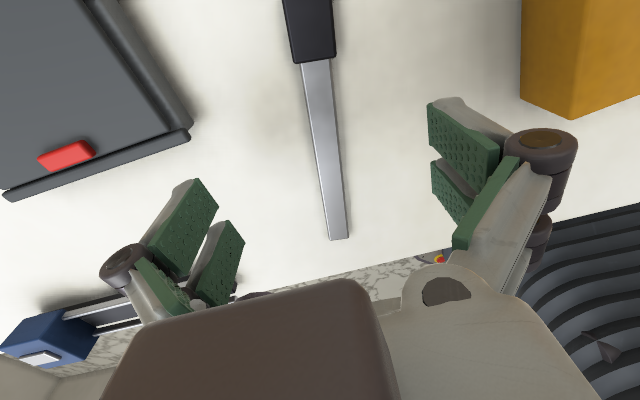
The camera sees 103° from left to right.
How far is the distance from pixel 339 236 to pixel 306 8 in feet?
0.519

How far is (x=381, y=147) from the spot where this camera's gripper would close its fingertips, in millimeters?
66

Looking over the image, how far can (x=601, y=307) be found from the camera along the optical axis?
37.4 centimetres

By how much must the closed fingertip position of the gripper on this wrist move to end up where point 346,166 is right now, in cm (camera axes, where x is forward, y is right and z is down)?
(5.0, 1.9, -1.6)

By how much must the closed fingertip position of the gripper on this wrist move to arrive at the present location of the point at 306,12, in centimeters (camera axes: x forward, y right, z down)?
(-1.2, -0.7, -8.2)

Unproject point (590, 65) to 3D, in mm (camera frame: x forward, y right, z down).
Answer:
(115, 120, -60)

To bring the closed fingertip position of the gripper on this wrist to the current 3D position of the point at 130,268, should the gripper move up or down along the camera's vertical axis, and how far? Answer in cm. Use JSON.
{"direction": "down", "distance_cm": 3.1}

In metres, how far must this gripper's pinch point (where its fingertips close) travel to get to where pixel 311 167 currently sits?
0.052

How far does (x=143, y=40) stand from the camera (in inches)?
5.30

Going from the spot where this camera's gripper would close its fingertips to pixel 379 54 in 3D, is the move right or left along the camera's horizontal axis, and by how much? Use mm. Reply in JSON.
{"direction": "right", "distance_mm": 33}

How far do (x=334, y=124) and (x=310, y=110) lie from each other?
0.68 inches

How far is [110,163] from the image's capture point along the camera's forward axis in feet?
0.498

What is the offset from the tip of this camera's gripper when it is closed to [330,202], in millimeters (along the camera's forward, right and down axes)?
(62, 8, 10)

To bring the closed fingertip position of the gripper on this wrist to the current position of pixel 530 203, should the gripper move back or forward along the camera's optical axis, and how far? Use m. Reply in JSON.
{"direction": "back", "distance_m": 0.073}

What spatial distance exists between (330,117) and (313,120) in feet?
0.035

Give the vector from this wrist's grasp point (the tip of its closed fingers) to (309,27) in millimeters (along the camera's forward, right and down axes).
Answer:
(-8, -6, -77)

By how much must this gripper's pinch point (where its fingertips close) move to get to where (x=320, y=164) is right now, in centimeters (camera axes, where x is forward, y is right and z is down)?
(4.1, 0.0, -1.6)

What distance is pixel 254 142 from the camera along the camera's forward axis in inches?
6.76

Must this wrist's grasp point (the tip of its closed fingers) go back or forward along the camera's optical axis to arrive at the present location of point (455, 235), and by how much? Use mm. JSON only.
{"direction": "back", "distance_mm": 78}

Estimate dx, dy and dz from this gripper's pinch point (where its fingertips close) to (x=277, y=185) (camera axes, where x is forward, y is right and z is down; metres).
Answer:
(0.057, -0.032, -0.003)
